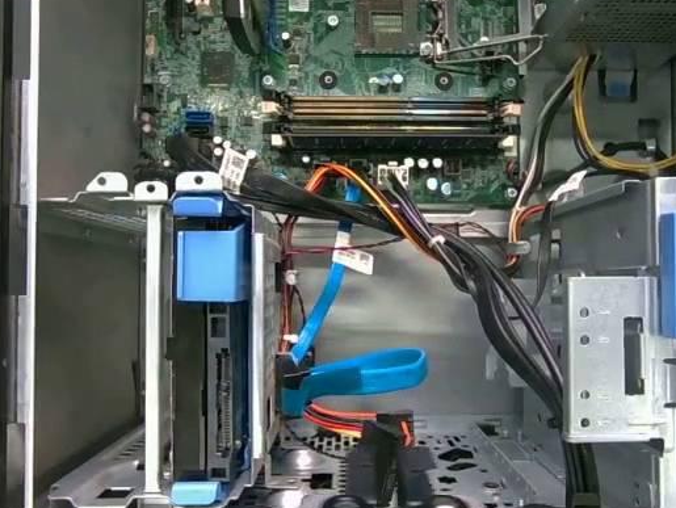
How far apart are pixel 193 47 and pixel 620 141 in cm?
28.9

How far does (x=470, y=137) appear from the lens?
311 mm

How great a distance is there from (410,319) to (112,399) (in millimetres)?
188

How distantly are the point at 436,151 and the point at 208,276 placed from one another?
0.636 ft

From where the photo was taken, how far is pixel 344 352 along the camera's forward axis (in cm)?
34.8

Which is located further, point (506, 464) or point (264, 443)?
point (506, 464)

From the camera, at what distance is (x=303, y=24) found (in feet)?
1.126

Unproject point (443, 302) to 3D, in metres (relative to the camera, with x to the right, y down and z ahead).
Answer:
(0.071, 0.033, 0.349)

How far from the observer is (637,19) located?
0.283 meters

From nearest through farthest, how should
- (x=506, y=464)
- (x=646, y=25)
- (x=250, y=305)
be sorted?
1. (x=250, y=305)
2. (x=506, y=464)
3. (x=646, y=25)

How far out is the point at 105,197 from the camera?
0.672ft

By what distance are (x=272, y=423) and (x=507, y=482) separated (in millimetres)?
119

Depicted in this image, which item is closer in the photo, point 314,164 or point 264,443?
point 264,443

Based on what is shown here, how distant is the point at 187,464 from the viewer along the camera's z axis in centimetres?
19.4

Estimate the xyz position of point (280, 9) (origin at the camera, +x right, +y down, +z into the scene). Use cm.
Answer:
(-3.8, -15.9, 34.4)

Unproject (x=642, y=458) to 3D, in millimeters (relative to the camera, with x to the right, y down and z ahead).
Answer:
(117, 79, 193)

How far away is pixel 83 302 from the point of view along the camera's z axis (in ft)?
0.868

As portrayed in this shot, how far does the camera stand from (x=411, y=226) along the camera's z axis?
282 millimetres

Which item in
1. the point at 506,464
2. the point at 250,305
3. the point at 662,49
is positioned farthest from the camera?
the point at 662,49

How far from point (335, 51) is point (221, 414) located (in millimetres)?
244

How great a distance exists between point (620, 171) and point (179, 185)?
0.805 ft

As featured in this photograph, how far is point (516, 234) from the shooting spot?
312mm

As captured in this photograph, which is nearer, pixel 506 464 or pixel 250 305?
pixel 250 305
